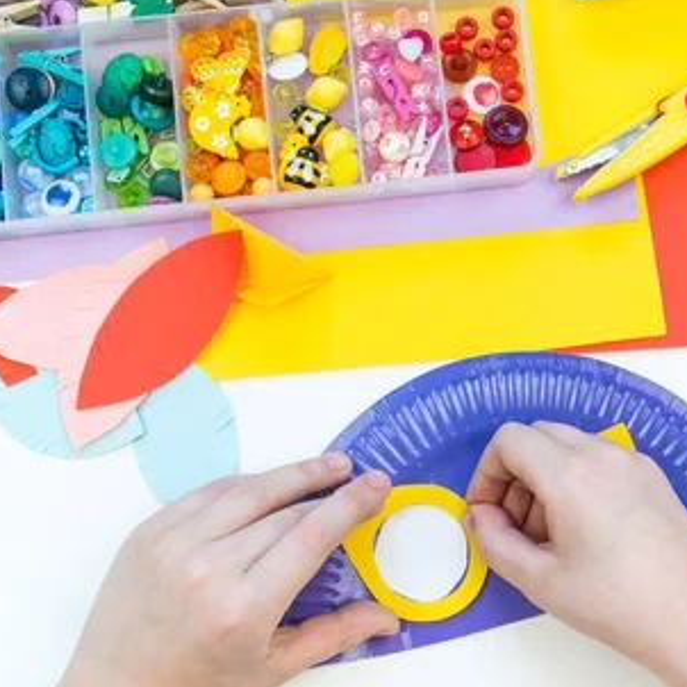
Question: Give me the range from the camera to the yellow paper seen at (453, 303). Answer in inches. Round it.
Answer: 26 in

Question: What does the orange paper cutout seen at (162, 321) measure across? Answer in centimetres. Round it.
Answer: 4 cm

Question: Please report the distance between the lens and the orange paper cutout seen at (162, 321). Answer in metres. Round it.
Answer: 0.65 m

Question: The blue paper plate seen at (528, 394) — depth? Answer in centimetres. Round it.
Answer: 64 cm

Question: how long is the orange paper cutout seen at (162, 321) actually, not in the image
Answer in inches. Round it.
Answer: 4 in

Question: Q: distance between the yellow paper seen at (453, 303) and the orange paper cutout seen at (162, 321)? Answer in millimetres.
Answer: 112 mm

